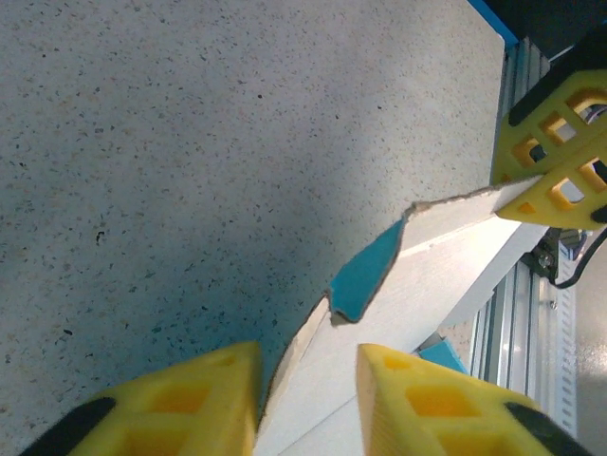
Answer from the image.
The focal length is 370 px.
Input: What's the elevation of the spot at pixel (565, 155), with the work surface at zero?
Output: 17.9 centimeters
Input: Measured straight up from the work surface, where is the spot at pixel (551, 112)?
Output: 18.1 centimeters
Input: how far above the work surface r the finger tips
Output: 14.3 centimeters
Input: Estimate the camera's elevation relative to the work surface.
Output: 22.8 centimeters
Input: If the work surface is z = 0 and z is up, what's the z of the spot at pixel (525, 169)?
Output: 16.5 centimeters
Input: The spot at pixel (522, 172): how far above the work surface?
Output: 16.4 centimeters
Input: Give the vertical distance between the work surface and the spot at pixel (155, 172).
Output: 0.0 centimeters
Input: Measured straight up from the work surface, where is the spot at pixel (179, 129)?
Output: 0.0 centimeters
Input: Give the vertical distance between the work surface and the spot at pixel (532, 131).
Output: 17.3 centimeters
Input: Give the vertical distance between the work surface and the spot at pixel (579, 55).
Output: 19.4 centimeters
